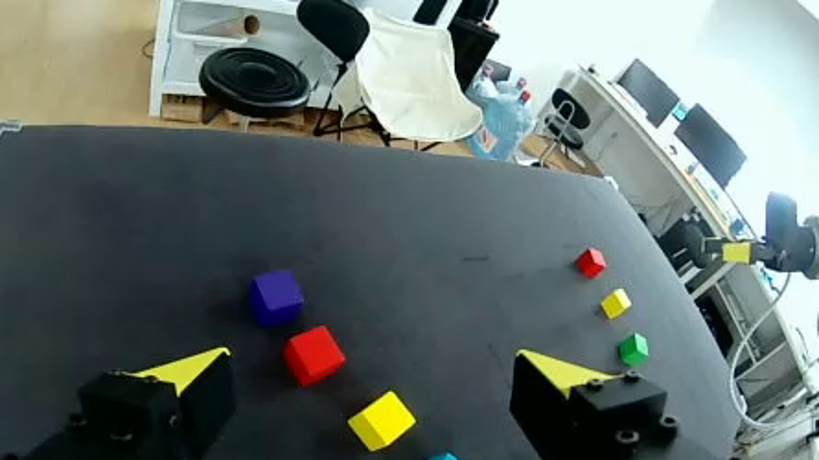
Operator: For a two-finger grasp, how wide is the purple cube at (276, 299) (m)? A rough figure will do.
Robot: 0.04m
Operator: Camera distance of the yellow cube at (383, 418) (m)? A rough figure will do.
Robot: 0.24m
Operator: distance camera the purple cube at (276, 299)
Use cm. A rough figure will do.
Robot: 27cm
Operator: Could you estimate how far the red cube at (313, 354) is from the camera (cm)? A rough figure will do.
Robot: 25cm
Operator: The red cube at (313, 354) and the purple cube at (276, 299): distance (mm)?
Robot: 48mm
